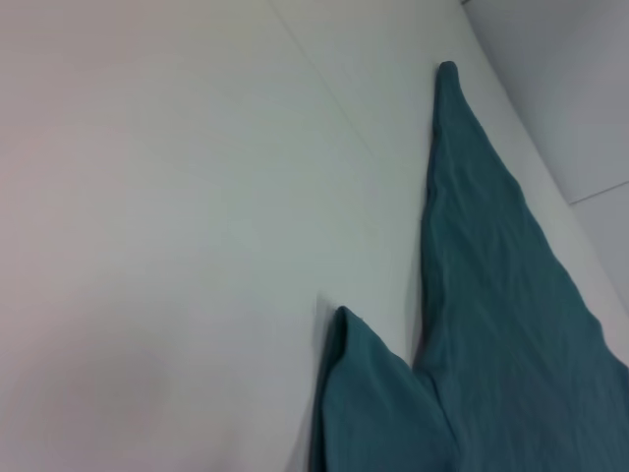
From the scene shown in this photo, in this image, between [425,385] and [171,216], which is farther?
[425,385]

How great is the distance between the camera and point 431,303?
360 mm

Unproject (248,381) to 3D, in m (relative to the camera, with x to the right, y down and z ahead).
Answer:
(-0.021, 0.050, 0.212)

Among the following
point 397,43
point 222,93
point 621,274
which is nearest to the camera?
point 222,93

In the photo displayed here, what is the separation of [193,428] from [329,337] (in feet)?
0.312

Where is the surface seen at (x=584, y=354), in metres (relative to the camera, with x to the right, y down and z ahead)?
(0.306, 0.127, 0.671)

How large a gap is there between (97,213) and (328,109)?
205 millimetres

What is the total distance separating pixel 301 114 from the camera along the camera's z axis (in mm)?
327

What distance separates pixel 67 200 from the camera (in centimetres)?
17.7

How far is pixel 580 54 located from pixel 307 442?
850 mm

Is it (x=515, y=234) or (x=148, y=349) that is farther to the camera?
(x=515, y=234)

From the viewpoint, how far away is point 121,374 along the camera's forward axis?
17.0cm

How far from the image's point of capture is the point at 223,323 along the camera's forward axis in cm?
21.3

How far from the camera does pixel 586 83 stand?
0.913m

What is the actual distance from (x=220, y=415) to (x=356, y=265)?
0.448 ft

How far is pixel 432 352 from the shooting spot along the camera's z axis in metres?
0.337

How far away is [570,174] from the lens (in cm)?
100.8

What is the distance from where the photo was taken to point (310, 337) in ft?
0.830

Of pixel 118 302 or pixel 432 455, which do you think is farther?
pixel 432 455

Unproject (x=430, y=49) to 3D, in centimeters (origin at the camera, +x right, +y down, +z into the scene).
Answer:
(13.0, -20.2, 63.9)

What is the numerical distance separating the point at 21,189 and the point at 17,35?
0.053m

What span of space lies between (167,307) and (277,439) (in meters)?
0.063

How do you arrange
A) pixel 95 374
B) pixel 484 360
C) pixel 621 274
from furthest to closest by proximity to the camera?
pixel 621 274 → pixel 484 360 → pixel 95 374
